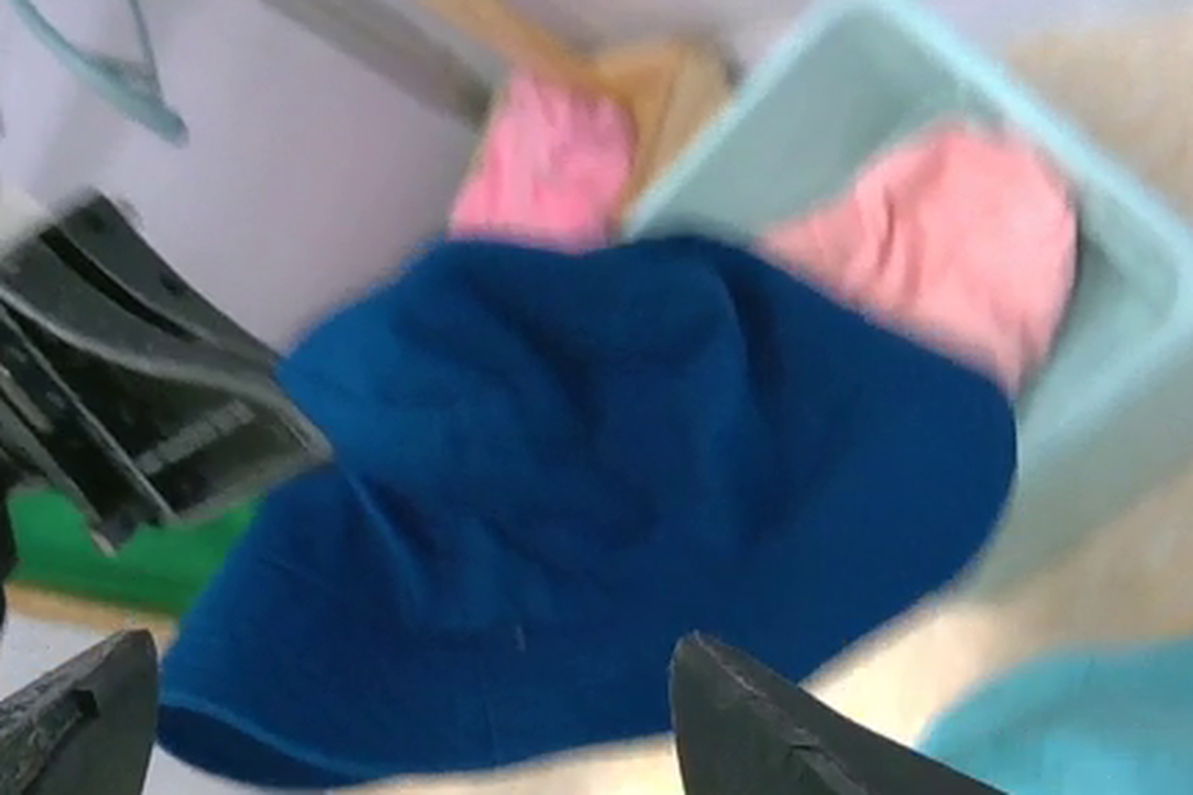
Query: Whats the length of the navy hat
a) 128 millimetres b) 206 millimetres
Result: b
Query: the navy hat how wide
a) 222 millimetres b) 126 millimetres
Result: b
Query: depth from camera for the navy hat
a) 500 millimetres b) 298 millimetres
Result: b
